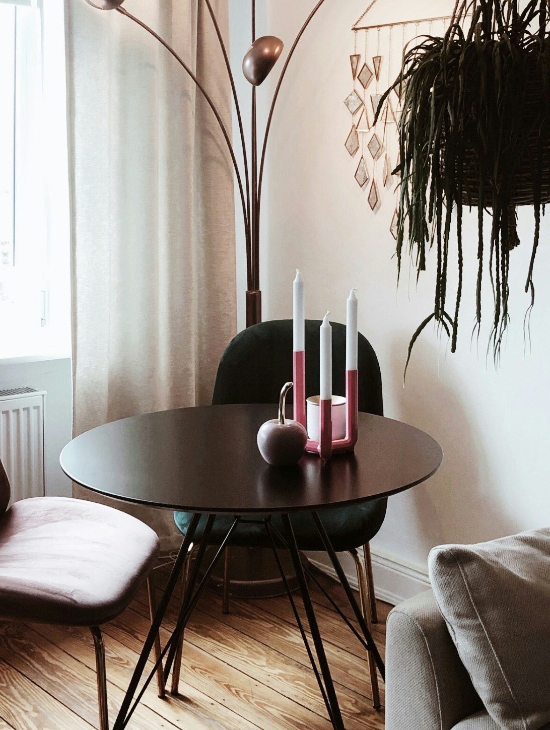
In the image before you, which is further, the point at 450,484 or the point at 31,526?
the point at 450,484

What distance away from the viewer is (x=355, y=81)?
3.04 meters

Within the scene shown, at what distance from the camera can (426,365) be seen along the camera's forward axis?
9.70 ft

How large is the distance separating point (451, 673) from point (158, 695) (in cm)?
113

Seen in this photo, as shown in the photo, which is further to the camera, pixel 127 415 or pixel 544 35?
pixel 127 415

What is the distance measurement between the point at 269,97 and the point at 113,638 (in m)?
1.78

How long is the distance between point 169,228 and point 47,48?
0.68 metres

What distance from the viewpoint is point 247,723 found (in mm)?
2414

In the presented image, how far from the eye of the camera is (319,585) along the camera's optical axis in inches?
125

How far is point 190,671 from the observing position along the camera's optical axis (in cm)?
267

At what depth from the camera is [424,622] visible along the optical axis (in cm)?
159

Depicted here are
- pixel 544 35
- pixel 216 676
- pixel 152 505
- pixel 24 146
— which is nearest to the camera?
pixel 152 505

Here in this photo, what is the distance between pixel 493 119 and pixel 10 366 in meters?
1.68

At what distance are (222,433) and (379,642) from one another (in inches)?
35.9

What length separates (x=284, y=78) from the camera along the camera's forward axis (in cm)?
330

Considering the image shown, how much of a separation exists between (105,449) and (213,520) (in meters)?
0.27

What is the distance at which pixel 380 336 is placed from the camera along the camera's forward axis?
309 centimetres

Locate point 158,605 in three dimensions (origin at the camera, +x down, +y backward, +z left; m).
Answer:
(0.74, -3.16, 0.36)

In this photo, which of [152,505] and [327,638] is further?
[327,638]

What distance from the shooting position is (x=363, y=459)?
2.06 m

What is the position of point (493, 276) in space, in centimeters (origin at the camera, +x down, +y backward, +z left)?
(-20, -228, -49)

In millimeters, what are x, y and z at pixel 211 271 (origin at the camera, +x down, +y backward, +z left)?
(-303, -3266, 206)

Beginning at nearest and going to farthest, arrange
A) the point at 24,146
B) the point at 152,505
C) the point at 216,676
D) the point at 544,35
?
the point at 152,505 → the point at 544,35 → the point at 216,676 → the point at 24,146
